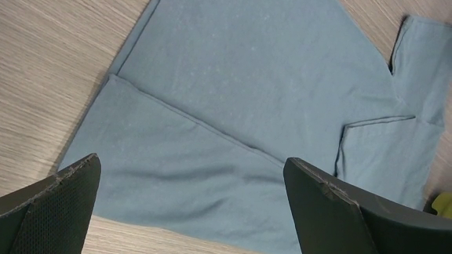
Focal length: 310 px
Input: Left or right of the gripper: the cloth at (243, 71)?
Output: Right.
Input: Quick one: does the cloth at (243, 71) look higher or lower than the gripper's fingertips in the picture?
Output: Higher.
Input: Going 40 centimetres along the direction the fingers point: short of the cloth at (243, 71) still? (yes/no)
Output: No.
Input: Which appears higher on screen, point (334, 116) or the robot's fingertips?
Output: Point (334, 116).
